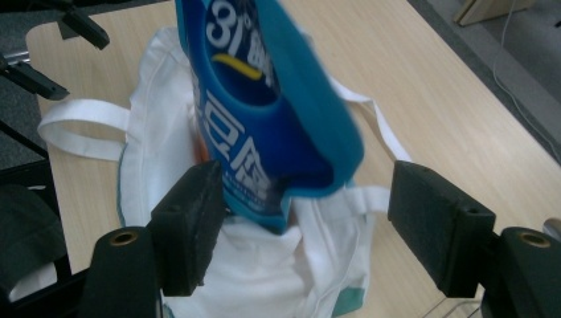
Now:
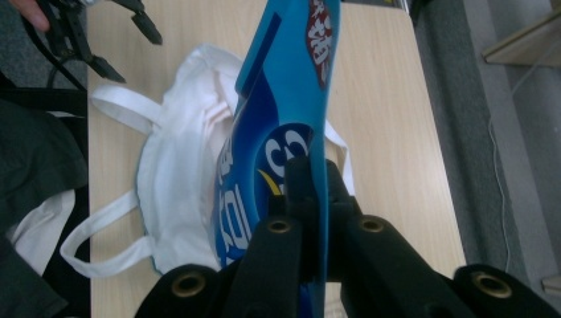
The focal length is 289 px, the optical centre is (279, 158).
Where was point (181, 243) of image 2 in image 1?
[206, 278]
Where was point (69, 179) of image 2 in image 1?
[43, 249]
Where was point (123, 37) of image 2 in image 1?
[76, 71]
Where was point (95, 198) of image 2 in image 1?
[79, 259]
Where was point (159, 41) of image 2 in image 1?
[105, 40]
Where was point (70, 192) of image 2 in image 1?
[49, 267]
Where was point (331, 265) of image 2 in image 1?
on the gripper
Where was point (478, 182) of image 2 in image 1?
hidden
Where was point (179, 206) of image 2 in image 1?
hidden
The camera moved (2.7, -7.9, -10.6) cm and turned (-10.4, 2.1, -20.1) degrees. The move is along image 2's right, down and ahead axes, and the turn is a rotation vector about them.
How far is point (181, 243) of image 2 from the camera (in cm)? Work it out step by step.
Same point in image 1: (206, 278)
Lens distortion: small
Corrected for the turn = (206, 278) rotated by (10.4, -2.1, 20.1) degrees = (172, 190)
Parallax in y = 190 - 243 = -53 px
Pixels from centre = 190 - 158 = 32 px
Depth = (focal length · move down - pixels from centre · move ahead) / parallax = (289 · (-7.9) - 32 · (-10.6)) / (-53) = (-2283.1 - (-339.2)) / (-53) = -1943.9 / (-53) = 36.7 cm
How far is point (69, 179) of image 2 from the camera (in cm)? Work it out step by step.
Same point in image 1: (43, 249)
Lens distortion: small
Corrected for the turn = (43, 249) rotated by (10.4, -2.1, 20.1) degrees = (20, 108)
Parallax in y = 108 - 179 = -71 px
Pixels from centre = 108 - 158 = -50 px
Depth = (focal length · move down - pixels from centre · move ahead) / parallax = (289 · (-7.9) - (-50) · (-10.6)) / (-71) = (-2283.1 - 530) / (-71) = -2813.1 / (-71) = 39.6 cm
